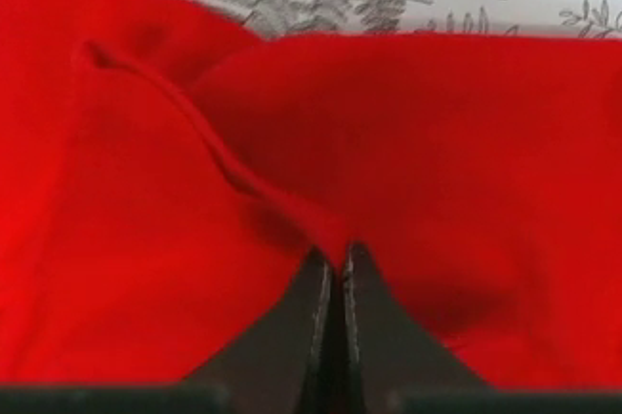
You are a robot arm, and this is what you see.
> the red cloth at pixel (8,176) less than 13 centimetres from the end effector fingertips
yep
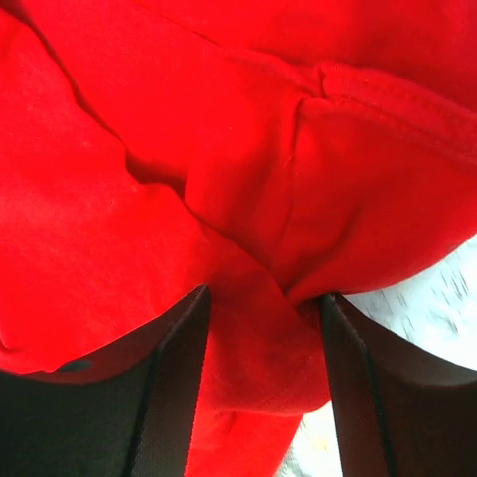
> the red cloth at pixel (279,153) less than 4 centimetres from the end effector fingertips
nope
